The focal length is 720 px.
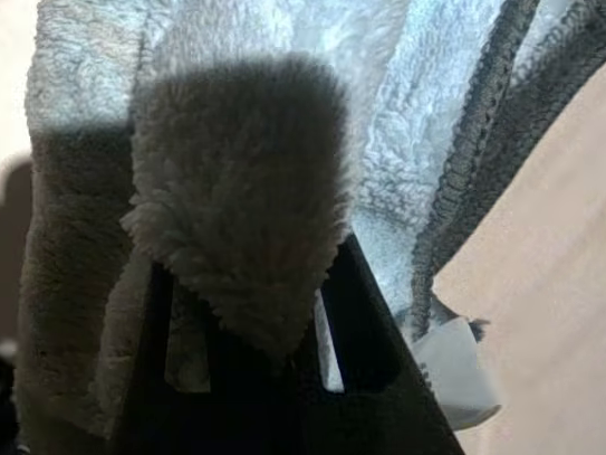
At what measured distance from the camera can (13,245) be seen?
16.8 cm

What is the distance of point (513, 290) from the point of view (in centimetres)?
20.4

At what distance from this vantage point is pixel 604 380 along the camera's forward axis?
0.215 meters

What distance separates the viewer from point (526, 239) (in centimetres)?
20.3

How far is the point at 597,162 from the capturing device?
20.6cm

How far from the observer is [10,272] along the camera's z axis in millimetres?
168

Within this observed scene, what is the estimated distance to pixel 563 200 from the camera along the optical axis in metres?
0.205

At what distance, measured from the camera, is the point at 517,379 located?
0.208 metres
